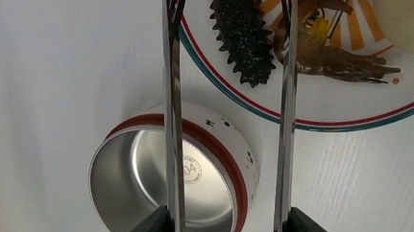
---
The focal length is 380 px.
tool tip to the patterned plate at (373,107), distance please 12.7 centimetres.
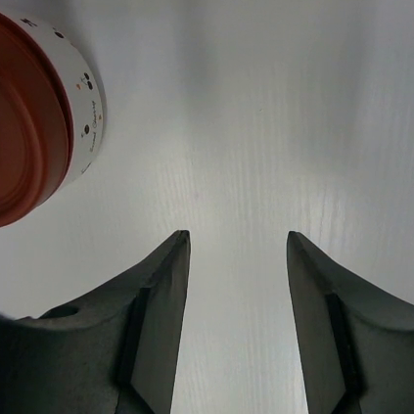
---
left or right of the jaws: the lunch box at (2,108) Left.
